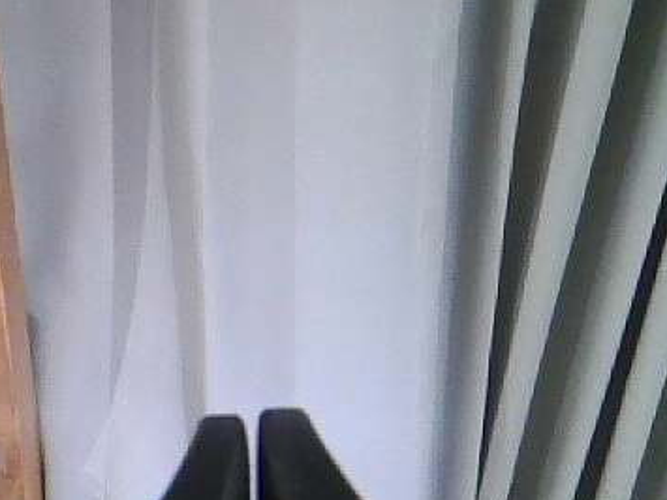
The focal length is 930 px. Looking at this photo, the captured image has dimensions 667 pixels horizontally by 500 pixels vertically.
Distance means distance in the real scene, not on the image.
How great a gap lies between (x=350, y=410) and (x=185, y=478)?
34.28 inches

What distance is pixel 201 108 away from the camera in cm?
77.9

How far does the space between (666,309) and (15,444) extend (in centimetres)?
69.9

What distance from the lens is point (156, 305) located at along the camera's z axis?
90.2 cm

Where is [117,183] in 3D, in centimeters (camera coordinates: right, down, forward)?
(-20.7, -6.4, 88.1)

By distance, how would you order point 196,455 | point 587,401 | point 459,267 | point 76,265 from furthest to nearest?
point 587,401, point 459,267, point 76,265, point 196,455

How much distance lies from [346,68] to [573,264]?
41.4cm

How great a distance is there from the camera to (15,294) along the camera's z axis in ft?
2.681

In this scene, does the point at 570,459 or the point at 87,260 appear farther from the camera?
the point at 570,459

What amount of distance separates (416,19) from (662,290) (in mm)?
438

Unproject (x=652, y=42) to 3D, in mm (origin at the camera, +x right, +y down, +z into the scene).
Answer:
(315, -207, 965)

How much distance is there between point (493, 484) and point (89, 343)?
54.5cm

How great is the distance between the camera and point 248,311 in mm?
884

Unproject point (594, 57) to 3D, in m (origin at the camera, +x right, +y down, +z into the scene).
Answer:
(0.250, -0.186, 0.931)

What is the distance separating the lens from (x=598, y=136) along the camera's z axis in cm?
98.4

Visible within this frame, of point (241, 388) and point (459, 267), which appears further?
point (459, 267)

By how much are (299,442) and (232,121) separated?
2.358ft

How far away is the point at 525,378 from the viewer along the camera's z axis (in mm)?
1102

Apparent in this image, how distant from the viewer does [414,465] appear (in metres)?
0.980

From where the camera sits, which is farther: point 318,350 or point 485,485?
point 485,485

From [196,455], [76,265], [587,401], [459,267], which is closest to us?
[196,455]

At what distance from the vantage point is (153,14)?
2.679 feet

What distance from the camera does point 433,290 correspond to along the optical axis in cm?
91.2
